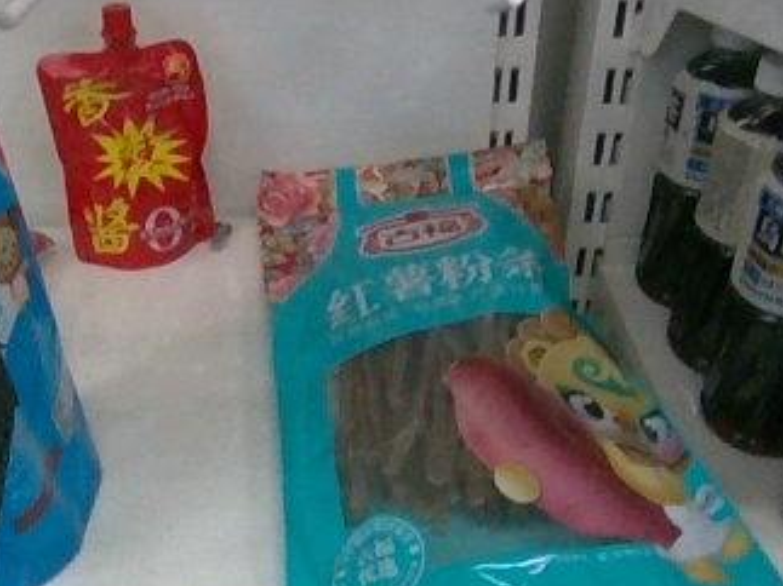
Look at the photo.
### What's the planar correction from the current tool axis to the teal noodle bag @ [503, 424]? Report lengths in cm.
8 to the right; 26 down

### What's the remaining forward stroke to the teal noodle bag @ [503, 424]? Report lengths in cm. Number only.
25

